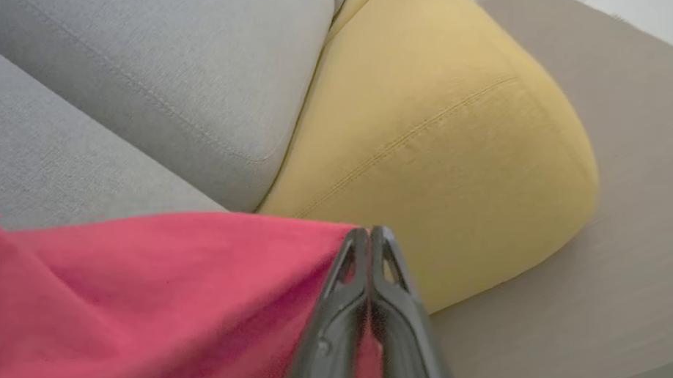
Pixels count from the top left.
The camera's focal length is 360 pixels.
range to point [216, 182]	47.3 centimeters
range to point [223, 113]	47.6 centimeters
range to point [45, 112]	29.6 centimeters
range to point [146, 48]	44.2 centimeters
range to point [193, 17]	52.1 centimeters
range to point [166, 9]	48.9 centimeters
